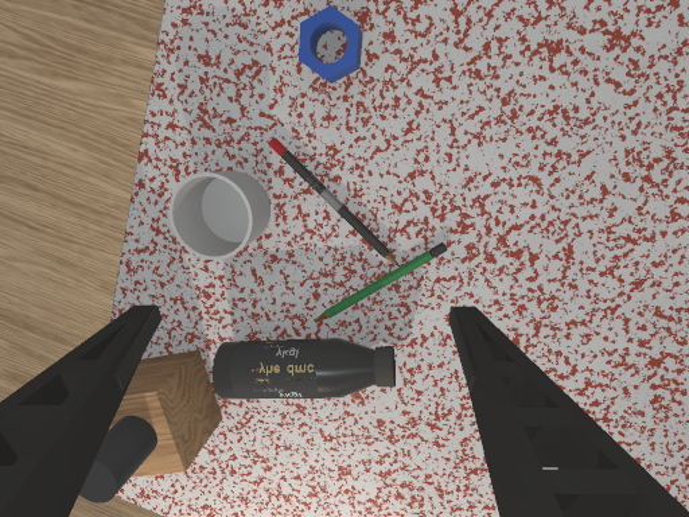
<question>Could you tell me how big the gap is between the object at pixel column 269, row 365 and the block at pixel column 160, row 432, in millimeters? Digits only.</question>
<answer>29</answer>
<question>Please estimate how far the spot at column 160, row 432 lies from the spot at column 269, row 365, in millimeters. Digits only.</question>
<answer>95</answer>
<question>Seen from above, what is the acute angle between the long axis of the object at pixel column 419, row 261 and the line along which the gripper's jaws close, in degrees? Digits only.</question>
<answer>34</answer>
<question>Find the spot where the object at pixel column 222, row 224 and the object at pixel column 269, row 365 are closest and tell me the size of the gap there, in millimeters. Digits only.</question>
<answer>75</answer>
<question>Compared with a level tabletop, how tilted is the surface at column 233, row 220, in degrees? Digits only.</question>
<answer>0</answer>
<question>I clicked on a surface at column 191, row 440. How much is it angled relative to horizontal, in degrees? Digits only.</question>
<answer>90</answer>
